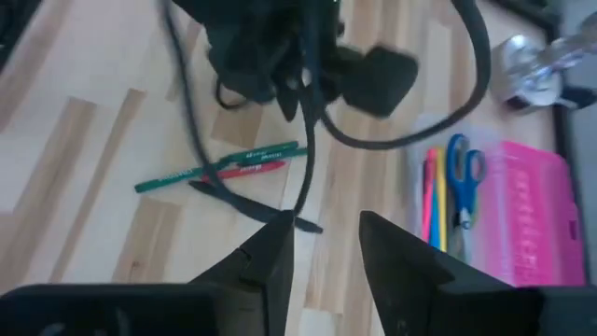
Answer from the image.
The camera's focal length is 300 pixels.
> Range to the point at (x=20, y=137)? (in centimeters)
25.8 centimeters
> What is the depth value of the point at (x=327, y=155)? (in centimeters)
35.6 centimeters
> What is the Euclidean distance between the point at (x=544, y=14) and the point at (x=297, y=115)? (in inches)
22.0 inches
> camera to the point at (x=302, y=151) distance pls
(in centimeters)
34.3 centimeters
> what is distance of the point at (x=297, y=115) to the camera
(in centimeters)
35.6 centimeters
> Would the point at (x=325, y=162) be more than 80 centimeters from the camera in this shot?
No
